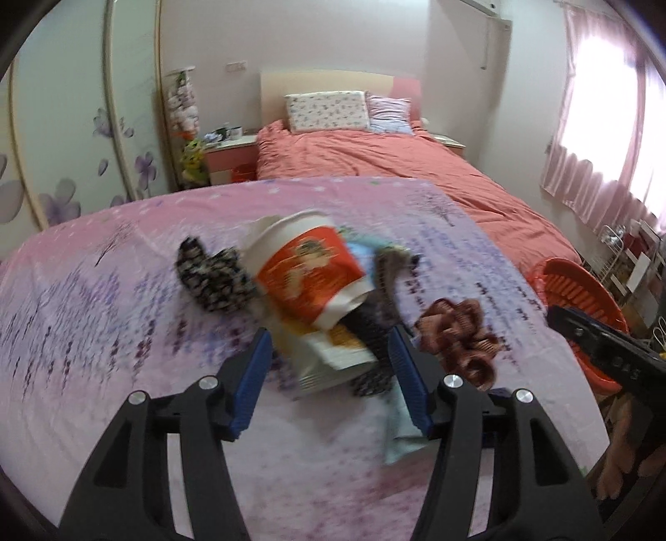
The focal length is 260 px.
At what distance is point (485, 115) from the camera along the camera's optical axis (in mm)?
2239

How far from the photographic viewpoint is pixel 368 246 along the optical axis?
0.289 meters

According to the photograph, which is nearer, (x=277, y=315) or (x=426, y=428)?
(x=426, y=428)

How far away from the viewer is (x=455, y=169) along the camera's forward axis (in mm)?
1379

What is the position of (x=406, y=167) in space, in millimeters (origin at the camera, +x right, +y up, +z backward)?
(422, 586, -1314)

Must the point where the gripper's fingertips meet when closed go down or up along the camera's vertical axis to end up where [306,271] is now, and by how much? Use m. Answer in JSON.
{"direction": "up", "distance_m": 0.035}

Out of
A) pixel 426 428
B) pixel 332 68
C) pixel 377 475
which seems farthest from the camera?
pixel 332 68

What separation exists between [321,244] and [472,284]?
0.199 metres

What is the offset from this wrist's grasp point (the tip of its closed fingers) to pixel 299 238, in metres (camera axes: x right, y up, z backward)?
(-0.023, 0.060, -0.061)

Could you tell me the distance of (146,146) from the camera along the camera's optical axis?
1.360 meters

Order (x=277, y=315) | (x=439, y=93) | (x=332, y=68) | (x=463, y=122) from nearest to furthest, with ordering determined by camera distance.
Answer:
(x=277, y=315) < (x=332, y=68) < (x=439, y=93) < (x=463, y=122)

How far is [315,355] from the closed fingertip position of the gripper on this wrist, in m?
0.053

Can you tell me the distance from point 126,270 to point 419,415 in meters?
0.366

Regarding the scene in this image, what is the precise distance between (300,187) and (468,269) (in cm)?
31.0

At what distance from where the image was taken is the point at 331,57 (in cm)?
162.6

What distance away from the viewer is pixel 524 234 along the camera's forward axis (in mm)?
860

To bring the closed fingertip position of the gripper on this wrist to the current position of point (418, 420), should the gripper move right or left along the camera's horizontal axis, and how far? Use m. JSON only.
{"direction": "right", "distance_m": 0.029}

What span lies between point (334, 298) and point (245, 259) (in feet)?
0.258

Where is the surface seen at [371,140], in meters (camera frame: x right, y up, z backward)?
(0.291, 0.952, -1.670)

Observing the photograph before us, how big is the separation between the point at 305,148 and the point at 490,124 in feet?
8.107

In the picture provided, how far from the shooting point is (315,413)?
170mm

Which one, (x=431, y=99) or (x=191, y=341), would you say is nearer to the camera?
(x=191, y=341)

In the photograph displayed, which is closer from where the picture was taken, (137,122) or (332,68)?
(137,122)

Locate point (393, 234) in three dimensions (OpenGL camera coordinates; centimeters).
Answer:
(8.6, 5.1, -34.1)

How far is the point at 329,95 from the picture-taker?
1.718 m

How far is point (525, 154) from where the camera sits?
1.952 meters

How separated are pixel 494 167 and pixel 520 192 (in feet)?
1.603
